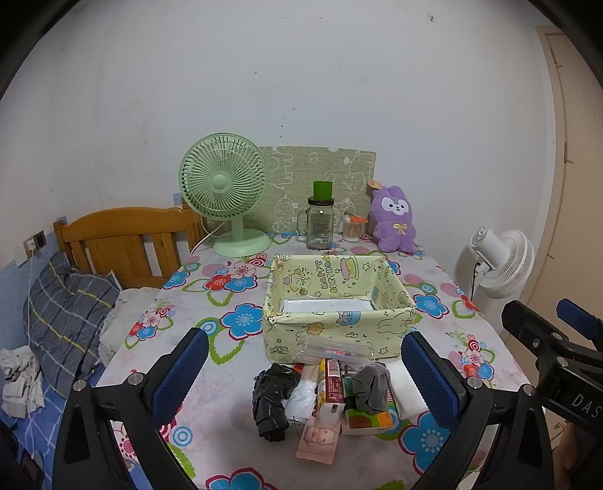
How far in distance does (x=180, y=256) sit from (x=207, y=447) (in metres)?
0.761

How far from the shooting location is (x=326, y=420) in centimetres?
22.5

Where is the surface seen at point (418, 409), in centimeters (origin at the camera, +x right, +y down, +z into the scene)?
(14.8, 18.8, 22.9)

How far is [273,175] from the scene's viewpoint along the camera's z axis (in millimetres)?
700

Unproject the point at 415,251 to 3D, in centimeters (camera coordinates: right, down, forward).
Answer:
(35.0, -3.8, 67.3)

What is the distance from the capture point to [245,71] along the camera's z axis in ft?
1.719

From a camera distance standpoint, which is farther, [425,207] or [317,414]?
[425,207]

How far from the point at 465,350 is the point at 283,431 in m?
0.324

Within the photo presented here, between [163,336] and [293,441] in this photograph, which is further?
[163,336]

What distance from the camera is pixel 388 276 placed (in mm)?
362

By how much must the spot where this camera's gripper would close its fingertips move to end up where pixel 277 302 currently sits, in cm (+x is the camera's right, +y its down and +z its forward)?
(-4.0, 2.3, 21.5)

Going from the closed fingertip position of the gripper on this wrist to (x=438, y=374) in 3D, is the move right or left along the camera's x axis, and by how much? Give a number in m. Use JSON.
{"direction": "right", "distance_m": 0.052}

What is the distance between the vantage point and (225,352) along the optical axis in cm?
32.6

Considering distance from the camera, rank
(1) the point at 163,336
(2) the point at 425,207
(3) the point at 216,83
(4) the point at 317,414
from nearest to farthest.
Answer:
(4) the point at 317,414 < (1) the point at 163,336 < (3) the point at 216,83 < (2) the point at 425,207

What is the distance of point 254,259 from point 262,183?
0.658 ft

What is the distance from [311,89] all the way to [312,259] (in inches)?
21.93

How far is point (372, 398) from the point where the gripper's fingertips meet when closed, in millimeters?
149

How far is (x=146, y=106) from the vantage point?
1.761ft

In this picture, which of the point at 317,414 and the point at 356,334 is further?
the point at 356,334

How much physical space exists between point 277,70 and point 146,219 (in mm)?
686

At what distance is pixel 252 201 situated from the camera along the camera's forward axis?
1.774 feet

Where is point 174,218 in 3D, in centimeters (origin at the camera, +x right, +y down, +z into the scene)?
(-45.0, -15.7, 70.7)

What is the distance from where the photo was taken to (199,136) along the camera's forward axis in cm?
62.1

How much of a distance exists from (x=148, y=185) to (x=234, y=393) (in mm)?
781

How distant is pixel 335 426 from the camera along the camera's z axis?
218 millimetres

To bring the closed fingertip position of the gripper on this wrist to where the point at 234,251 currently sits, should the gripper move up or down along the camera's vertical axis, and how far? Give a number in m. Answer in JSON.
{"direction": "up", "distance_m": 0.066}

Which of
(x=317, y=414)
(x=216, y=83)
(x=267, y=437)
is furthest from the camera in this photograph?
(x=216, y=83)
